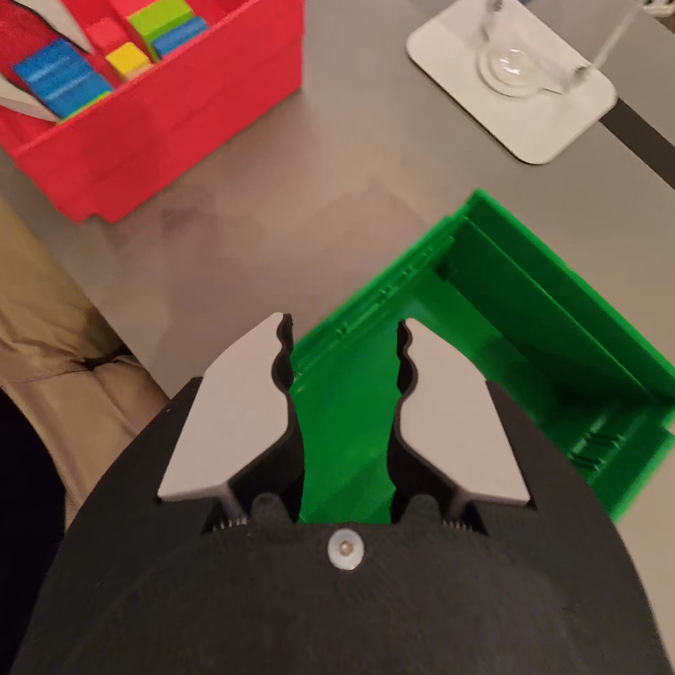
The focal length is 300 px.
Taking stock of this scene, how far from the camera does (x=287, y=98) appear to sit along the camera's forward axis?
0.353 meters

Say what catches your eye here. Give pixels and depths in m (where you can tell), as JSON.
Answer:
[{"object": "grey table", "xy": [335, 178], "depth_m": 0.335}, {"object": "empty green bin", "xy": [529, 333], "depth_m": 0.271}, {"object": "red bin", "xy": [181, 132], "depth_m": 0.288}, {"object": "clear stand", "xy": [510, 77]}]

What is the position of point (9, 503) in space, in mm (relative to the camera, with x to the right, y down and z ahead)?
(-244, 124, 229)

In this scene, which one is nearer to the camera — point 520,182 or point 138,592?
point 138,592

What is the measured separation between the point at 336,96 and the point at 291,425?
0.413 metres

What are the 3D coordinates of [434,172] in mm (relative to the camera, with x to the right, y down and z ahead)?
(110, -186, 340)

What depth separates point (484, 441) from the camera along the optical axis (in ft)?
0.234

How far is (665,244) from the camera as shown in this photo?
328 mm

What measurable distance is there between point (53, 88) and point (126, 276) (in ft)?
0.660

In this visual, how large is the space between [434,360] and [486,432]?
0.099ft

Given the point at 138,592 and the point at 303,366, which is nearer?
the point at 138,592

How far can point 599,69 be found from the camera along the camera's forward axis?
1.224 feet

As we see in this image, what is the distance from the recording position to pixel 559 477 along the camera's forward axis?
0.064 meters

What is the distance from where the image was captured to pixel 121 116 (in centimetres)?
24.1

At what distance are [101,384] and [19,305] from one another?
0.116m

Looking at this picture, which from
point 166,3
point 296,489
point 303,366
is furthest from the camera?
point 166,3

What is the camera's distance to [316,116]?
350mm

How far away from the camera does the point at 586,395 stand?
264mm
